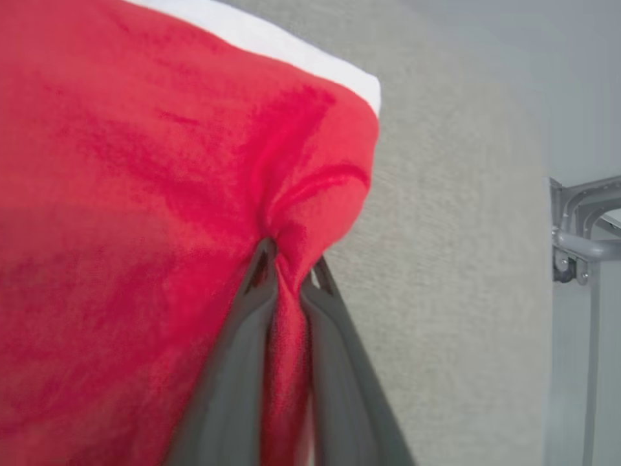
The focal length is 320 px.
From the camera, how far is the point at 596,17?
418 millimetres

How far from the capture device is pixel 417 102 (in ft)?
0.672

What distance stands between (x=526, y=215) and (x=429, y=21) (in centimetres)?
16.2

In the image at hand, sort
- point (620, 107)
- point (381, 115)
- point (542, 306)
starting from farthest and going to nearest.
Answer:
1. point (620, 107)
2. point (542, 306)
3. point (381, 115)

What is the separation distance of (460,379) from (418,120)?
156 millimetres

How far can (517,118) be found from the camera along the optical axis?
262mm

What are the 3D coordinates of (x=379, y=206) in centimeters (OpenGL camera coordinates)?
(3.7, 1.4, -17.5)

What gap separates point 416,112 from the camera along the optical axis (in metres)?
0.202

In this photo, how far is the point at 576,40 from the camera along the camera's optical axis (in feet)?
1.442

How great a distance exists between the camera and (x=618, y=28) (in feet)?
1.430

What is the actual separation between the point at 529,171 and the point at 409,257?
5.96 inches

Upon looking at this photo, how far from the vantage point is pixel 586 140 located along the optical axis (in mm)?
649

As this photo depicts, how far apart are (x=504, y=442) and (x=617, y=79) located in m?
0.613

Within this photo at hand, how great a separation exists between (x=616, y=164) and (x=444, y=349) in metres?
0.794

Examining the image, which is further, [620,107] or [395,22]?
[620,107]

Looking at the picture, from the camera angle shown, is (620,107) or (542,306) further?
(620,107)

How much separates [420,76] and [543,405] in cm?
23.7

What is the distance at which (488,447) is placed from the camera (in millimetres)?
190

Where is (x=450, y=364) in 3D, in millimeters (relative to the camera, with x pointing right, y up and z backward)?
(78, -74, -183)

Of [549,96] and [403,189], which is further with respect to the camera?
[549,96]

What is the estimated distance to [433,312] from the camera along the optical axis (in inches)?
7.15

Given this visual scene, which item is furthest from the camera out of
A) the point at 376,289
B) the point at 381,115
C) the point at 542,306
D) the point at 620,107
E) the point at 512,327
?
the point at 620,107

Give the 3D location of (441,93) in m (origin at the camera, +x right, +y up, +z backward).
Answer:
(0.088, 0.095, -0.218)
